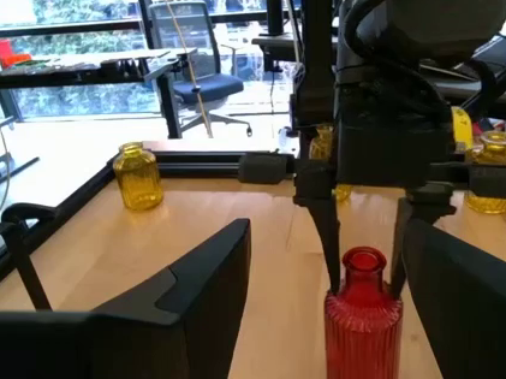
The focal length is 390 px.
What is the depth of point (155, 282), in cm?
6.7
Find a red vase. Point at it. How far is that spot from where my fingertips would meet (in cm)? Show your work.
Where the fingertips would meet: pixel (325, 234), depth ≈ 11.0 cm
Red vase: pixel (364, 314), depth ≈ 27.1 cm
Ahead = object depth - fingertip depth = 27.1 - 11.0 = 16.1 cm
Right of the fingertips ≈ 4.2 cm
Down from the fingertips ≈ 8.4 cm
Straight-line distance = √(ahead² + right² + down²) = √(16.1² + 4.2² + 8.4²) = 18.6 cm
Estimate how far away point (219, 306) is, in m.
0.074
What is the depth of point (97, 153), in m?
2.942
